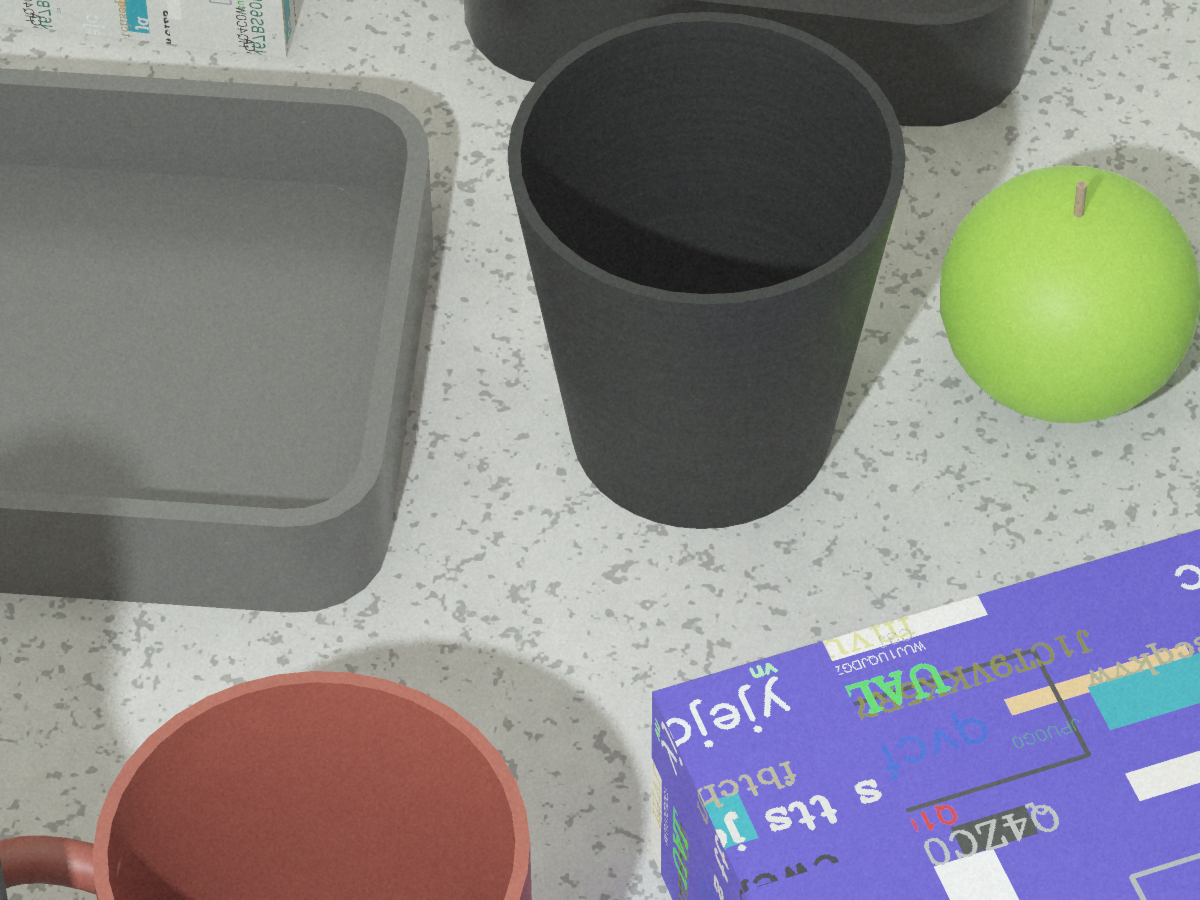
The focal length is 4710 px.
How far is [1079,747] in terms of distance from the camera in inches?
39.96

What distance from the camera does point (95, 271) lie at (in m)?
1.183

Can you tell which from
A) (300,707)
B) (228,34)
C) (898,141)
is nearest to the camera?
(300,707)

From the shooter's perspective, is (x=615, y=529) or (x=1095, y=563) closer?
(x=1095, y=563)

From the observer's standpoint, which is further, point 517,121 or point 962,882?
point 517,121

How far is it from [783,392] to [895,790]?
0.120 meters

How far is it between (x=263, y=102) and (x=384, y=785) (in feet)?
0.774

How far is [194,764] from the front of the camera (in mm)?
991

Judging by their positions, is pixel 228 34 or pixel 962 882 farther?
pixel 228 34

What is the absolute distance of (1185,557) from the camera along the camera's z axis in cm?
104.8

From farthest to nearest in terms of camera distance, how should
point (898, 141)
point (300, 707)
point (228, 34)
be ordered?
point (228, 34)
point (898, 141)
point (300, 707)

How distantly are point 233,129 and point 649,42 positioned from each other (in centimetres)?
13.3

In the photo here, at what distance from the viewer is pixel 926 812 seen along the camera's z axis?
1.004 meters

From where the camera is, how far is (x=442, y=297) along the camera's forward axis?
1181 millimetres

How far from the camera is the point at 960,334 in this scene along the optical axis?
3.710ft

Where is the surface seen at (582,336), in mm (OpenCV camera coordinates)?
(-4, -26, 1082)

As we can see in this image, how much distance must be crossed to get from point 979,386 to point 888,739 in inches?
5.98

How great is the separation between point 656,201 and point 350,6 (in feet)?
0.474

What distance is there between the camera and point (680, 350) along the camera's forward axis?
1.067m

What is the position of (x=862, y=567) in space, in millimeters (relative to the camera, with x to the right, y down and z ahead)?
(63, 28, 1126)

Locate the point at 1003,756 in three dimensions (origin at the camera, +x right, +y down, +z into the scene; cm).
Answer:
(8.7, 6.6, 101.4)

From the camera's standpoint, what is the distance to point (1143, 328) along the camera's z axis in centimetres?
111.6

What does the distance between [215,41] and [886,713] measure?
31.4cm
